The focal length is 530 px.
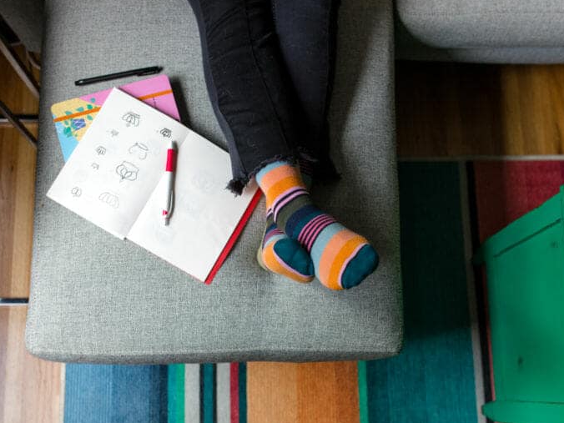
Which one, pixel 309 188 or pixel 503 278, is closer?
pixel 309 188

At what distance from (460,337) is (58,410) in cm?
93

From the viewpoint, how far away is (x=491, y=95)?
1.39 metres

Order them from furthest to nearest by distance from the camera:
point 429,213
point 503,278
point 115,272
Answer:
point 429,213 > point 503,278 > point 115,272

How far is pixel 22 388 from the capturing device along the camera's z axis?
3.93ft

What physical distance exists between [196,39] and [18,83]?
641 millimetres

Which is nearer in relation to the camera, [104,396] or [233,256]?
[233,256]

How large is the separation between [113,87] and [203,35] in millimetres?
184

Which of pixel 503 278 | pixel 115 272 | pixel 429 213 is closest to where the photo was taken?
pixel 115 272

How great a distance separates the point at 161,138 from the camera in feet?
2.94

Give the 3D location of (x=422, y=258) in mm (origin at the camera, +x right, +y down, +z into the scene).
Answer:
(337, 112, 1283)

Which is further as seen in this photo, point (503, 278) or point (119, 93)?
point (503, 278)

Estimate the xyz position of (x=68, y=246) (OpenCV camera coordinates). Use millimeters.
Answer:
(-349, 57, 867)

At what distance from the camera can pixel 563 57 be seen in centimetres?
116

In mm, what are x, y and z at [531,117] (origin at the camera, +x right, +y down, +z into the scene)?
(642, -242, 1381)

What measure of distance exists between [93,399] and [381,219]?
2.52 ft

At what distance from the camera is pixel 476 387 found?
1226 millimetres

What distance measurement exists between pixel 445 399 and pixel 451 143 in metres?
0.62

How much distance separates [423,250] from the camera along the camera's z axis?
4.22ft

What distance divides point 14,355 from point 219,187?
0.70 meters

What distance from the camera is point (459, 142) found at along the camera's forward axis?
1358 mm

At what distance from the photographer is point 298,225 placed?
80 cm

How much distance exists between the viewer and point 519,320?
1.04 meters
